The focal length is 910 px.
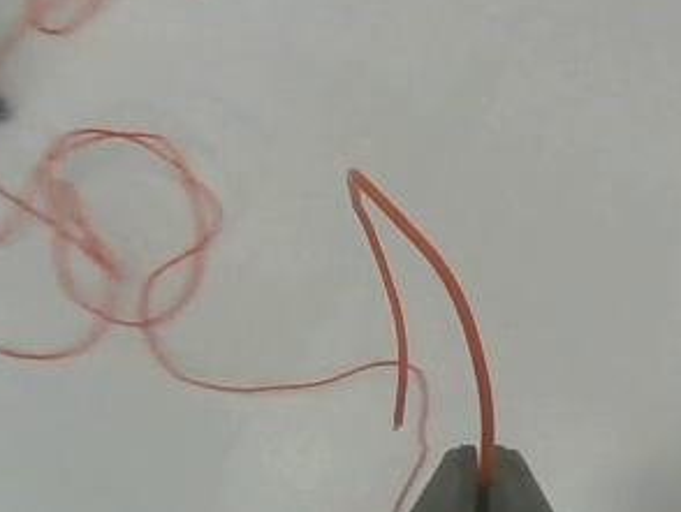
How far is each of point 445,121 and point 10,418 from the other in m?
0.271

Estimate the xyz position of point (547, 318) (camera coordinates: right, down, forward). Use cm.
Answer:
(11.3, 3.2, 48.0)

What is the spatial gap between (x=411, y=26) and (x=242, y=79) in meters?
0.097

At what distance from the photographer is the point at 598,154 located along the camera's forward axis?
50.2 centimetres

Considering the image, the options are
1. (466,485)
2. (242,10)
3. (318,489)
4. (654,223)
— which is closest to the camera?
(466,485)

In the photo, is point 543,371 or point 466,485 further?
point 543,371

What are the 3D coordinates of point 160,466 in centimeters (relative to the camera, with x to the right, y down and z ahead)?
(-8.7, 10.4, 46.4)

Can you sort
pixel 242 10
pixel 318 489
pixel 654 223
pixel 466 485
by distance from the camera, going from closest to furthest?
pixel 466 485, pixel 318 489, pixel 654 223, pixel 242 10

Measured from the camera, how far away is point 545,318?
0.480 m

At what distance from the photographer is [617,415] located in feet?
1.529

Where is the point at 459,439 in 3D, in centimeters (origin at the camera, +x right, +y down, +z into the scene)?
(6.3, 9.3, 46.4)

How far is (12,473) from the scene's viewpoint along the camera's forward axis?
46.6cm

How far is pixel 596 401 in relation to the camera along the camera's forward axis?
1.536 ft

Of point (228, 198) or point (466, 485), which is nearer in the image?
point (466, 485)

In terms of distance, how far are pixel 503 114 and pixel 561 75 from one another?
41 mm

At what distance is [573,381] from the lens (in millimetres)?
471

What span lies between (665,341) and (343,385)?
0.578 feet

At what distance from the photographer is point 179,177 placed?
1.648 feet

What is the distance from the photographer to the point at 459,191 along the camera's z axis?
498mm

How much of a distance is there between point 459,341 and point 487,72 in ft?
0.498

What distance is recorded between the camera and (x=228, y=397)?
0.472 metres

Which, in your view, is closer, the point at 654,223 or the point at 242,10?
the point at 654,223

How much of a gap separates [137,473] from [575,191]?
0.898 feet
